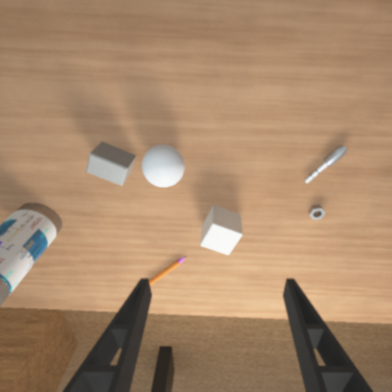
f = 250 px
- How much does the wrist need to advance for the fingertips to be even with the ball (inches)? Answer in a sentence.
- Along the tool axis, the ball sits beyond the tool tip by 5.2 in.
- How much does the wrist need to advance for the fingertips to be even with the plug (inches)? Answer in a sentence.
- Along the tool axis, the plug sits beyond the tool tip by 6.3 in.
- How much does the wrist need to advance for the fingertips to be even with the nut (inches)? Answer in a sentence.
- Along the tool axis, the nut sits beyond the tool tip by 6.6 in.
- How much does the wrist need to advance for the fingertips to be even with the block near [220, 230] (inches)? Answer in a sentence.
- Along the tool axis, the block near [220, 230] sits beyond the tool tip by 5.3 in.
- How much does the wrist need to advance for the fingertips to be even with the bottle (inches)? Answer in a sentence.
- Along the tool axis, the bottle sits beyond the tool tip by 3.4 in.
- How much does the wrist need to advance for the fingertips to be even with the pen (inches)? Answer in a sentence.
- Along the tool axis, the pen sits beyond the tool tip by 6.6 in.
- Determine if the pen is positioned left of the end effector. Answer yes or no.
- Yes.
